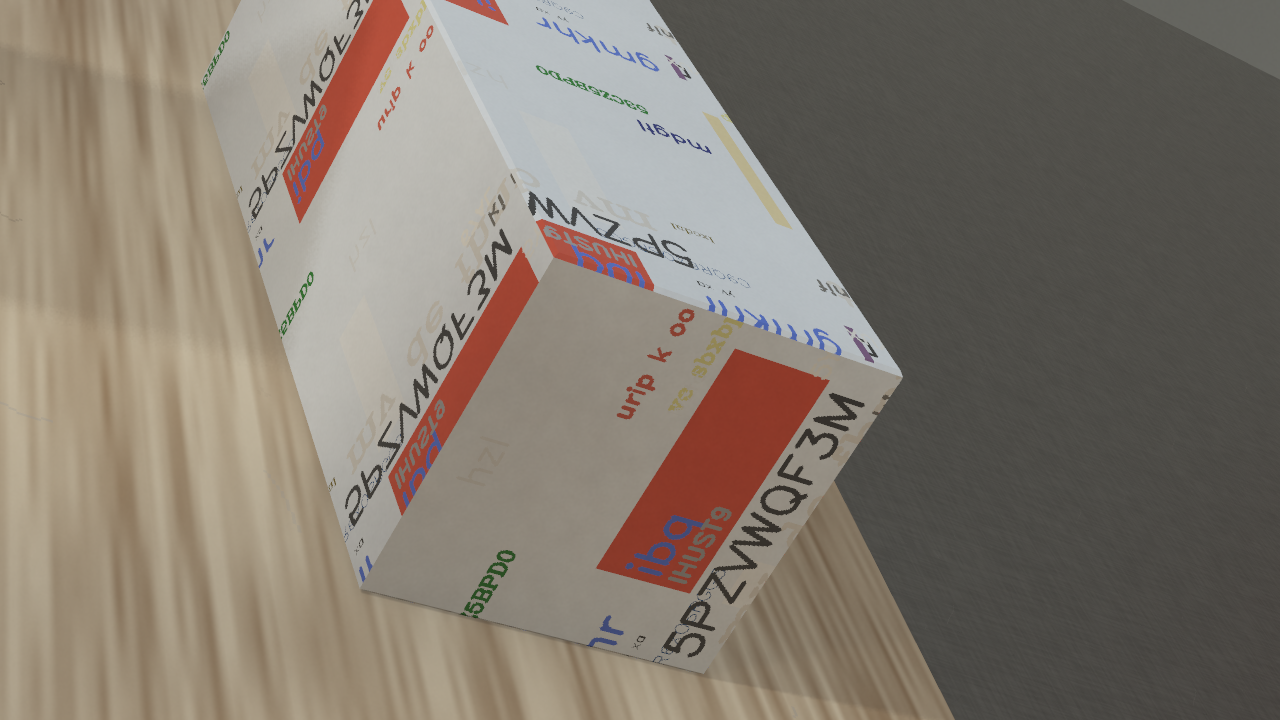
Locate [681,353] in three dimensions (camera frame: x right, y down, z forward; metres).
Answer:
(0.007, -0.001, 0.392)

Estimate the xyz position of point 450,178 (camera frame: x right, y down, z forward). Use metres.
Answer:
(-0.034, -0.032, 0.415)

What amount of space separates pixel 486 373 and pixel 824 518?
0.160 metres

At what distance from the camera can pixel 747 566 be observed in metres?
0.424

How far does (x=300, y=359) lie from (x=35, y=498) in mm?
84

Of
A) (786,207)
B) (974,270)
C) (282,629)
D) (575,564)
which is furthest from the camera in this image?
(974,270)

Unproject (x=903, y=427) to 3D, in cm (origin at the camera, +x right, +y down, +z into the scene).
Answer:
(28.8, 7.4, 255.8)

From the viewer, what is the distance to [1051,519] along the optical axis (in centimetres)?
255.6

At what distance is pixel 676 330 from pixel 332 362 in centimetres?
7.9

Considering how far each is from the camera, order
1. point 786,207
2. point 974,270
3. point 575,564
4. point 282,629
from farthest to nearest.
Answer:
point 974,270, point 786,207, point 575,564, point 282,629

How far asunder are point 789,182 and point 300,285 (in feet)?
8.672

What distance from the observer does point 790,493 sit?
16.42 inches

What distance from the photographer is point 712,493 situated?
412 millimetres

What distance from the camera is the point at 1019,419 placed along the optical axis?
9.093ft

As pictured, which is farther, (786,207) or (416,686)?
(786,207)

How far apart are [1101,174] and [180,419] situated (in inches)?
146.68

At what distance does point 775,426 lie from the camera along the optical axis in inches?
16.03

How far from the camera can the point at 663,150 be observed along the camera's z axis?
44.3 cm

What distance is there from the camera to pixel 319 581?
0.397 m

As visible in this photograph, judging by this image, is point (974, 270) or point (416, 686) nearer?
point (416, 686)

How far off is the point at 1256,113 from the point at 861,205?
7.939 feet

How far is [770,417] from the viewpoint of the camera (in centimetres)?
40.6
